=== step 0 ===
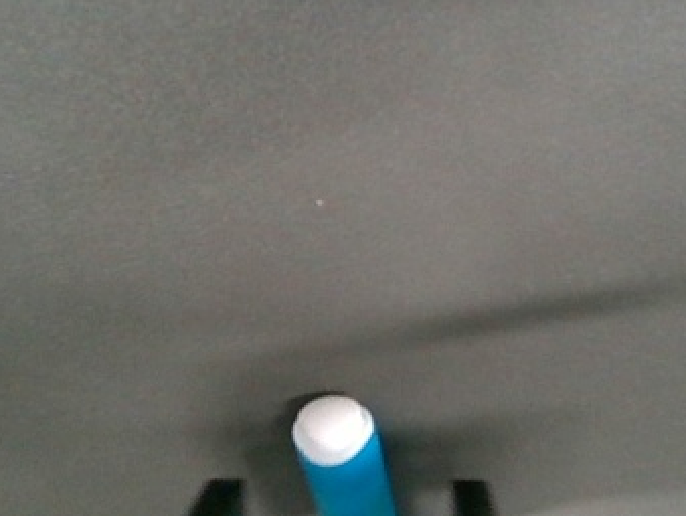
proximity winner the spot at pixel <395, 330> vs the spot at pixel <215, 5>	spot at pixel <215, 5>
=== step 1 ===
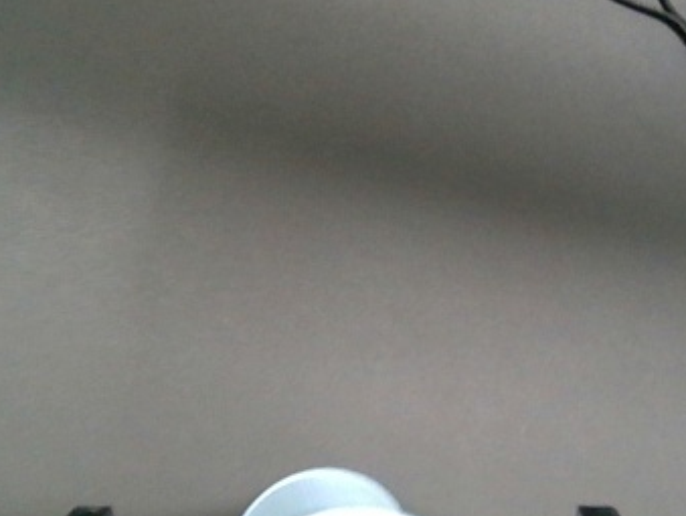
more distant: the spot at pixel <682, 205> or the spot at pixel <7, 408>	spot at pixel <682, 205>
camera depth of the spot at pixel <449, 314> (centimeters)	37
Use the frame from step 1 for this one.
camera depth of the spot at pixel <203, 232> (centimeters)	36
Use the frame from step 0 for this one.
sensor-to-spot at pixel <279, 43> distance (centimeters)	11
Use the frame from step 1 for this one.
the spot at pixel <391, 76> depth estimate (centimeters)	39
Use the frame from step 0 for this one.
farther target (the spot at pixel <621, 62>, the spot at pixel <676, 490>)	spot at pixel <676, 490>
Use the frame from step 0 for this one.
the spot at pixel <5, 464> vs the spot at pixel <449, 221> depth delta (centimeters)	3
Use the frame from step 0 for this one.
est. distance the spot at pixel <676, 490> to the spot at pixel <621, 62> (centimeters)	10
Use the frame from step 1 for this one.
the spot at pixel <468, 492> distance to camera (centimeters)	36
